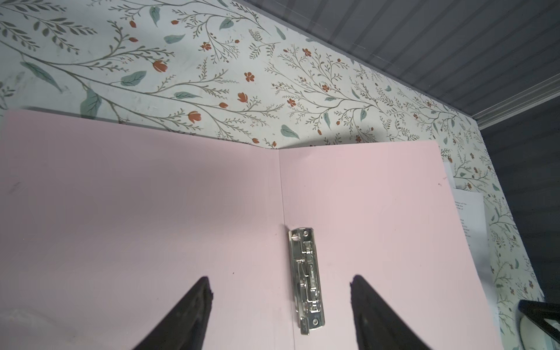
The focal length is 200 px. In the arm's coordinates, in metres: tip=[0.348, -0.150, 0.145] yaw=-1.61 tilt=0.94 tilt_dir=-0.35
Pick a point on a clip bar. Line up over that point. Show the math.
Clip bar: pixel (305, 273)
Going straight down, the gripper lands at: (229, 277)
Offset right in the image ~ 0.084 m
Offset up in the image ~ 0.002 m
Image right, in the arm's axes = (cos(yaw), sin(yaw)) = (cos(-1.61), sin(-1.61)) = (-0.039, -0.999)
Image up, in the arm's axes = (-sin(yaw), cos(yaw)) = (0.999, -0.039)
Move = offset right * image right + offset up * image up = 0.084 * (-0.039, -0.999) + 0.002 * (0.999, -0.039) = (-0.001, -0.084) m
New position = tip + move = (0.348, -0.150) + (-0.001, -0.084) = (0.347, -0.234) m
Distance to move = sqrt((-0.001)**2 + (-0.084)**2) = 0.084 m
Already lined up (within 0.02 m)? 0.084 >= 0.02, so no
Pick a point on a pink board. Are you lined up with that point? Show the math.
Pink board: pixel (152, 197)
Going straight down, the gripper lands at: (229, 277)
Offset right in the image ~ -0.083 m
Offset up in the image ~ 0.069 m
Image right, in the arm's axes = (cos(yaw), sin(yaw)) = (cos(-1.61), sin(-1.61)) = (-0.039, -0.999)
Image up, in the arm's axes = (-sin(yaw), cos(yaw)) = (0.999, -0.039)
Move = offset right * image right + offset up * image up = -0.083 * (-0.039, -0.999) + 0.069 * (0.999, -0.039) = (0.072, 0.080) m
New position = tip + move = (0.348, -0.150) + (0.072, 0.080) = (0.420, -0.070) m
Distance to move = sqrt(0.072**2 + 0.080**2) = 0.108 m
Lined up (within 0.02 m)? 0.108 >= 0.02, so no
